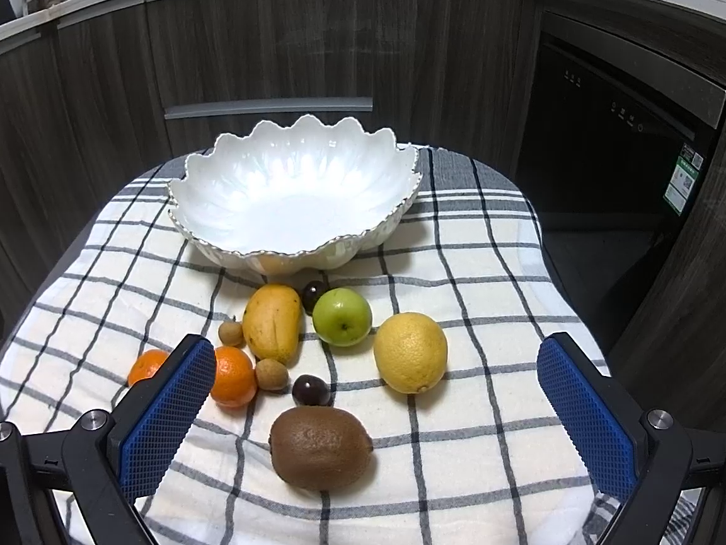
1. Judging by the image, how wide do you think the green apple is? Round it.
Approx. 5cm.
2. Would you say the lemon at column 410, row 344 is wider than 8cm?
No.
